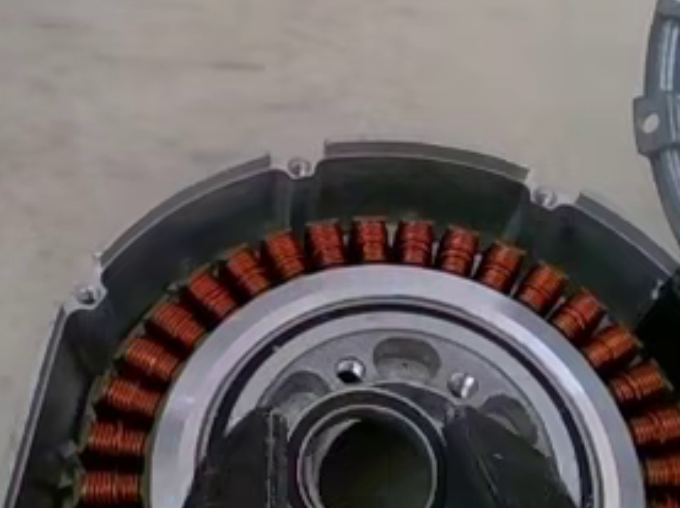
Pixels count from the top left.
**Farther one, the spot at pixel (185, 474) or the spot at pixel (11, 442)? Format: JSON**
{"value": "spot at pixel (11, 442)"}

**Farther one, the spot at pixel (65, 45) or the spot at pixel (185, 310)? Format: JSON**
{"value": "spot at pixel (65, 45)"}

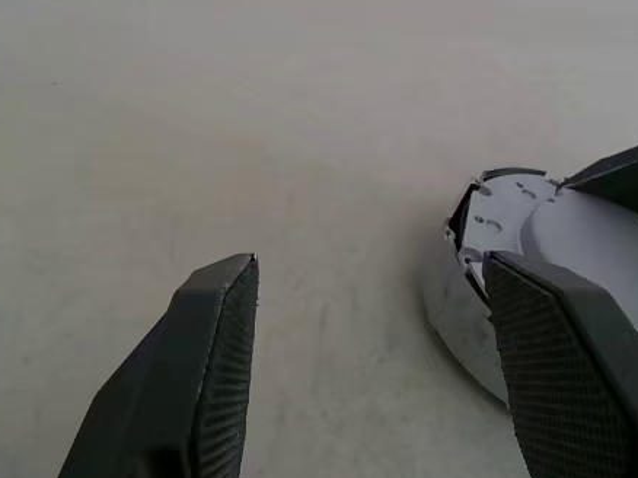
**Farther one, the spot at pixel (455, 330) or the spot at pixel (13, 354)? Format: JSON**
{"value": "spot at pixel (455, 330)"}

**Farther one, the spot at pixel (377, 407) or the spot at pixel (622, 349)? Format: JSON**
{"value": "spot at pixel (377, 407)"}

